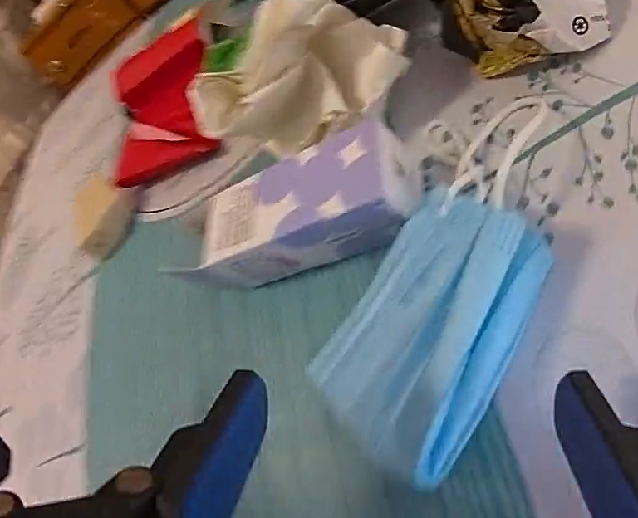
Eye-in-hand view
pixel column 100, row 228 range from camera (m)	0.28
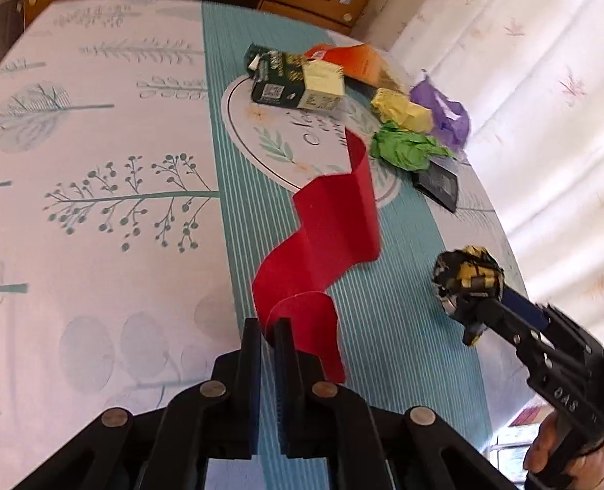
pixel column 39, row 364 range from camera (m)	0.11
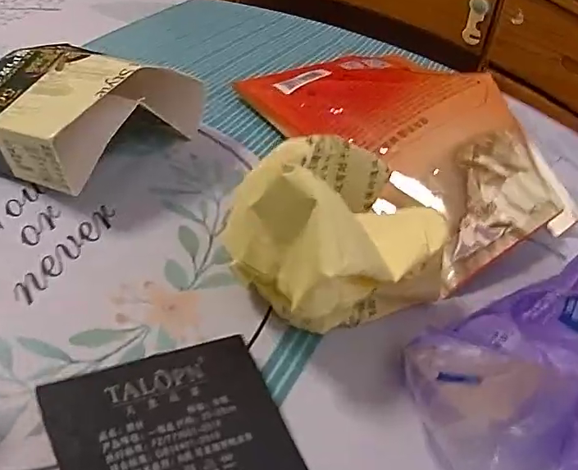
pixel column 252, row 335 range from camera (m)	0.13
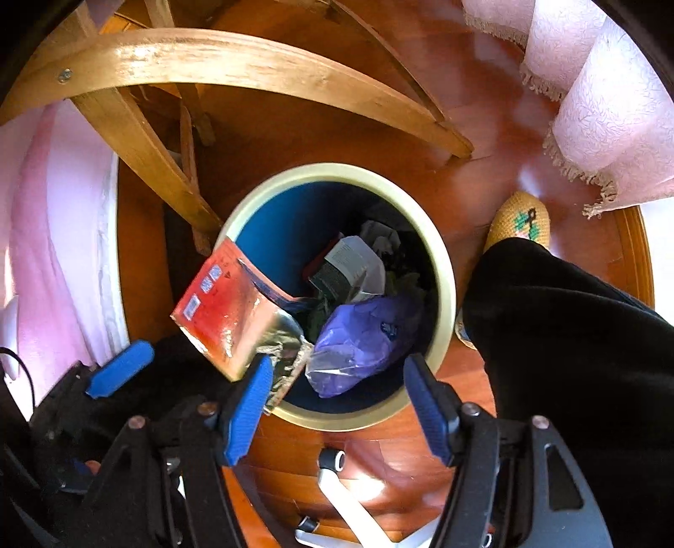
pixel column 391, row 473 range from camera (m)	0.42
